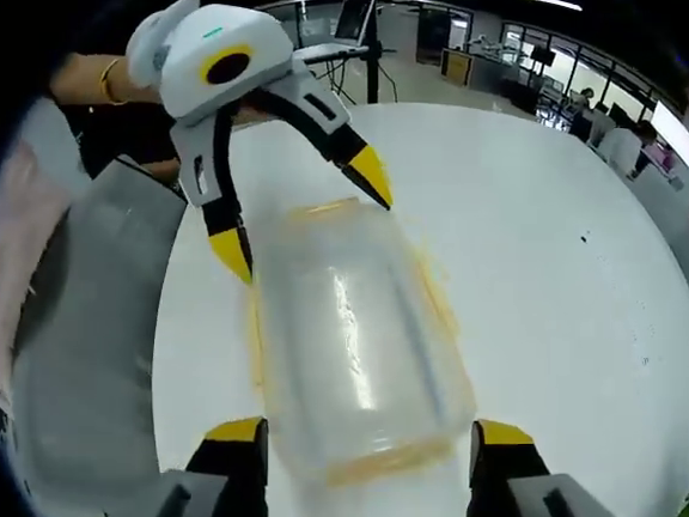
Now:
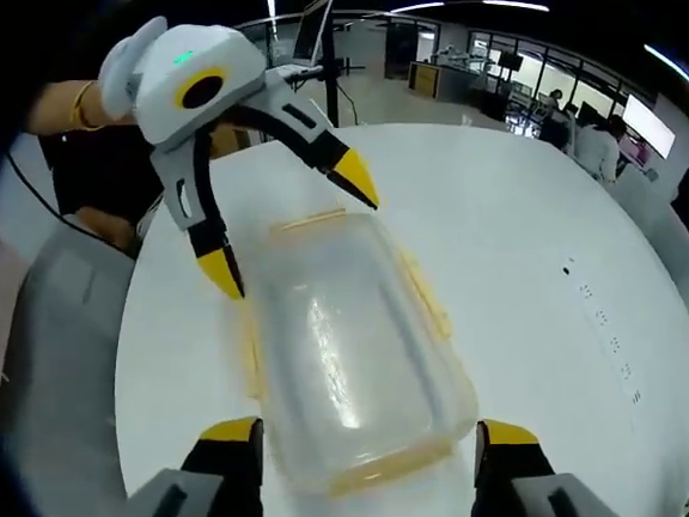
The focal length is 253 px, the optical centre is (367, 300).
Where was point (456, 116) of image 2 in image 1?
[486, 104]
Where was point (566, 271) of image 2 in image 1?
[582, 239]
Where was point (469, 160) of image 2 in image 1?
[501, 141]
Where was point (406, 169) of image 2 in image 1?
[446, 141]
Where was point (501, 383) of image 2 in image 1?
[528, 313]
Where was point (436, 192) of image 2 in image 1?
[472, 161]
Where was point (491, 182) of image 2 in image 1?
[519, 160]
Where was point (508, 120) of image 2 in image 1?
[539, 113]
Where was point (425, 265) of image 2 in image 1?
[464, 214]
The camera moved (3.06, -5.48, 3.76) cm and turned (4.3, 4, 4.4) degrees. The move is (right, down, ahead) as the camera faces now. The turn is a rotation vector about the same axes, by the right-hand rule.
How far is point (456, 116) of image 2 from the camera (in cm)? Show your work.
Match in image 1: (486, 104)
Lens distortion: too large to triangulate
Depth by eye ≈ 254.3 cm
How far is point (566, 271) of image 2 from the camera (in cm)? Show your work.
Match in image 1: (582, 239)
Lens distortion: too large to triangulate
Depth by eye ≈ 26.2 cm
